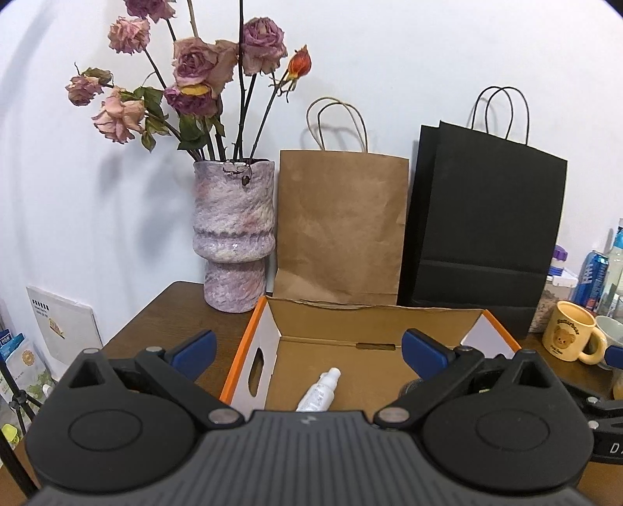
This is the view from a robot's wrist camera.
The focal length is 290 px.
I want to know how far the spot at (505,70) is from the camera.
Its depth is about 0.367 m.
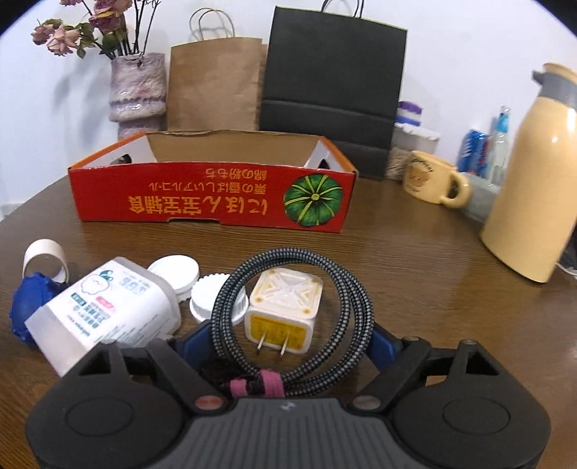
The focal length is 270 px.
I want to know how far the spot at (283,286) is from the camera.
Its depth is about 0.153 m.
